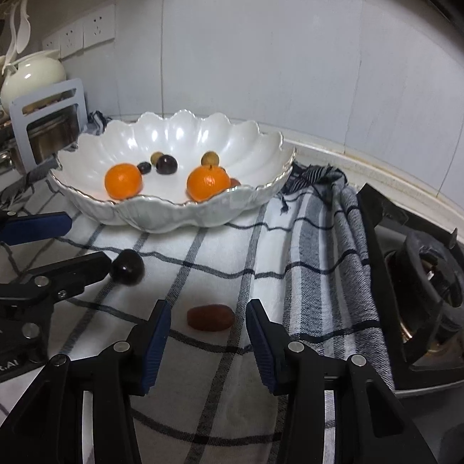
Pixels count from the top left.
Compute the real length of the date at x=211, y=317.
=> 1.3 inches
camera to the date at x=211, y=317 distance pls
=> 5.6 inches
